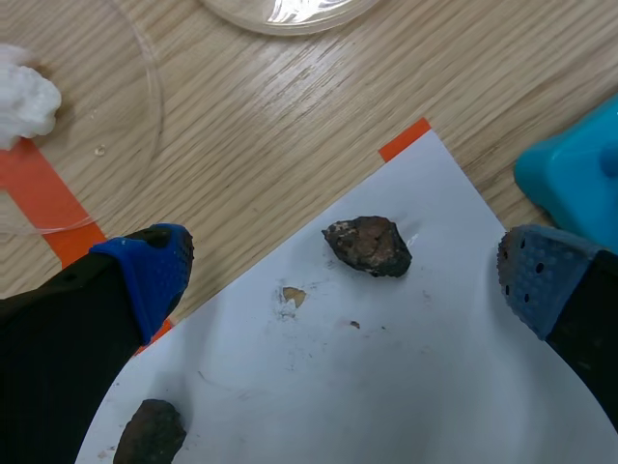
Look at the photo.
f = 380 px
- For the paper near x=436, y=376 to reach the location of the rough brown-black mineral chunk near x=368, y=244, what distances along the camera's left/right, up/down and forward/back are needed? [centimetres] Use signs: + is right and up and forward.
= -2.7, 4.7, -2.1
- Is the rough brown-black mineral chunk wider than 4cm in width?
= Nope
